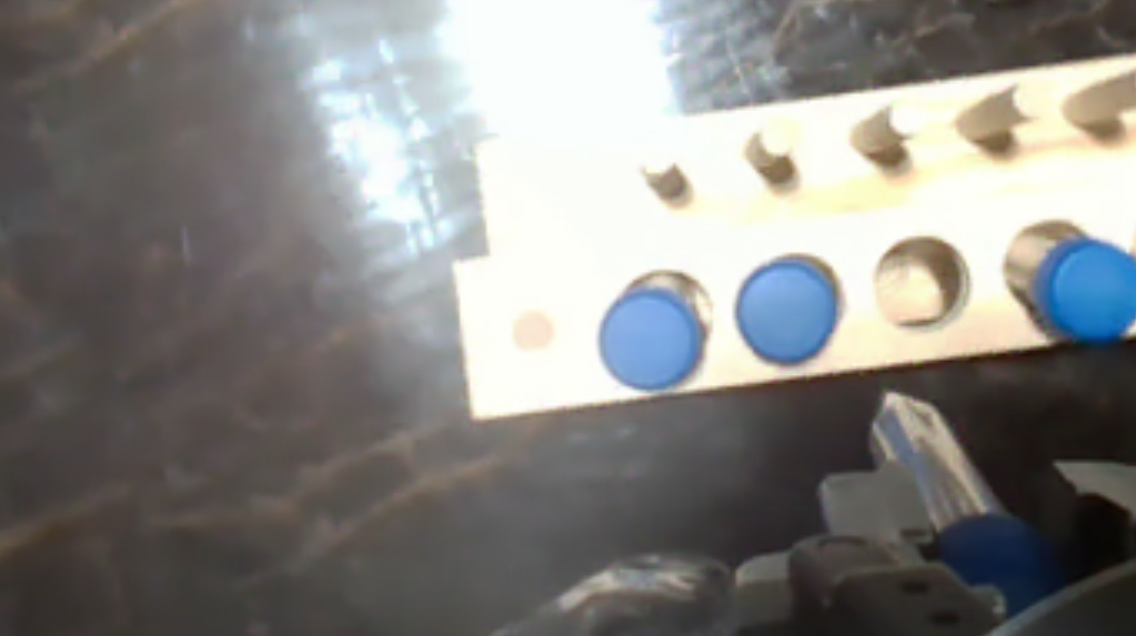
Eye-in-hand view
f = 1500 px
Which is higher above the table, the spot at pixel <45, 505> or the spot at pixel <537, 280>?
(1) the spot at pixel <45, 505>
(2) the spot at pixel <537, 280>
2
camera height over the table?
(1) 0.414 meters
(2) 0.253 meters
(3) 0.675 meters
1
